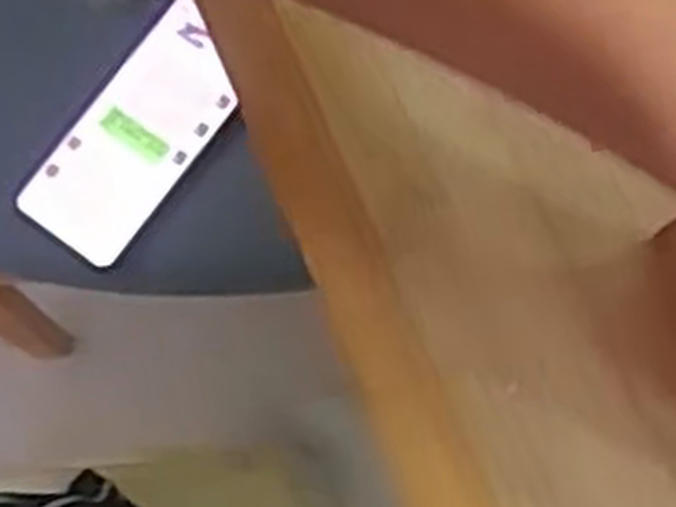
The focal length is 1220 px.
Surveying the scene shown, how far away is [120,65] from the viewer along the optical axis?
28.39 inches

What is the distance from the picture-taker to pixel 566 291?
1.070ft

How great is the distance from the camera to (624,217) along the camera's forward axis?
0.325 meters

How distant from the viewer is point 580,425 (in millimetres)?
317

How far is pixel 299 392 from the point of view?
113.2cm

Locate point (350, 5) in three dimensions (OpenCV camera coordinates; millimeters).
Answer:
(4, -53, 270)

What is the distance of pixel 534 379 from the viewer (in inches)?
12.69

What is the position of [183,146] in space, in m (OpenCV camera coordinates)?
(-0.079, -0.057, 0.700)

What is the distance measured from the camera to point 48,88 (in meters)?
0.728

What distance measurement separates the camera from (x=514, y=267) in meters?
0.331

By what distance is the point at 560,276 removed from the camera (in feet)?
1.073

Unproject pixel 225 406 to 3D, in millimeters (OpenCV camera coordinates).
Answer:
(-98, 142, 1165)
